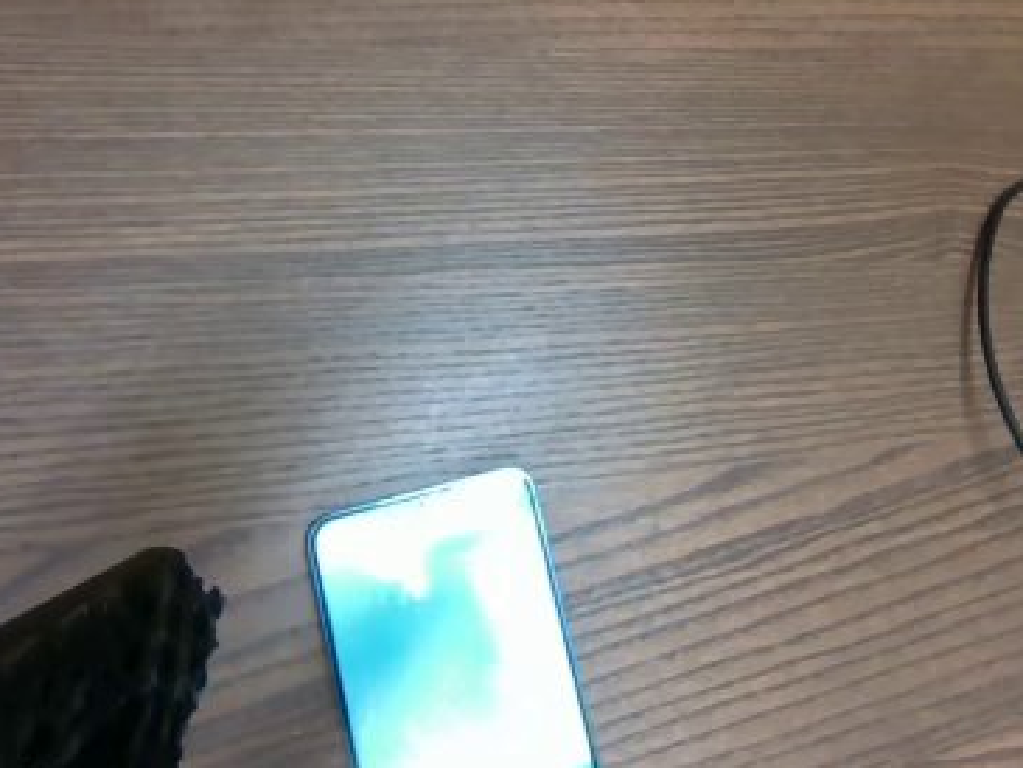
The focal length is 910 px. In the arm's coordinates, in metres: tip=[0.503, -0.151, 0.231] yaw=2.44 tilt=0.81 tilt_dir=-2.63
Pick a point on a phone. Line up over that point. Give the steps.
Phone: at (435, 584)
Spot straight below the gripper: (403, 555)
Gap right in the picture ≈ 0.011 m
Gap up in the picture ≈ -0.010 m
Picture right, in the arm's axes = (cos(yaw), sin(yaw)) = (cos(2.44), sin(2.44)) = (-0.764, 0.645)
Picture up, in the arm's axes = (-sin(yaw), cos(yaw)) = (-0.645, -0.764)
Move = gap right · picture right + gap up · picture up = 0.011 · (-0.764, 0.645) + (-0.010) · (-0.645, -0.764) = (-0.002, 0.015) m
New position = tip + move = (0.503, -0.151) + (-0.002, 0.015) = (0.501, -0.136) m
Length of the move = √((-0.002)² + 0.015²) = 0.015 m
Lined up already (within 0.02 m)? 0.015 < 0.02, so yes
